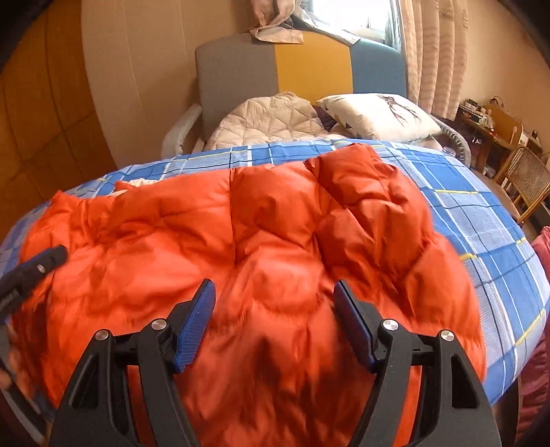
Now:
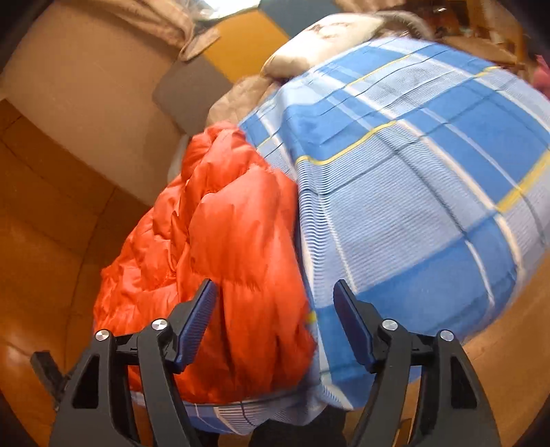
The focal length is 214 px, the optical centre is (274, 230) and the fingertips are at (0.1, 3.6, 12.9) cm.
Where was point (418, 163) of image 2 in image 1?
[492, 302]
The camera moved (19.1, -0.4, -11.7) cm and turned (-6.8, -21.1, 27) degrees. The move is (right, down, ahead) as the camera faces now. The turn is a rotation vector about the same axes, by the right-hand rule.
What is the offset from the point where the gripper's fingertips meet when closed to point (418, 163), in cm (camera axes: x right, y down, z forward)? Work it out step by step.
Match in image 1: (492, 302)
Lens distortion: too large to triangulate
Depth ≈ 15.5 cm
Right of the camera ≈ 13.1 cm
Down from the camera ≈ -6.1 cm
Offset = (right, down, depth) − fingertips = (13.1, -6.1, 15.5) − (0.1, 3.6, 12.9) = (13.0, -9.7, 2.6) cm
Would closing now pinch that exact spot? no
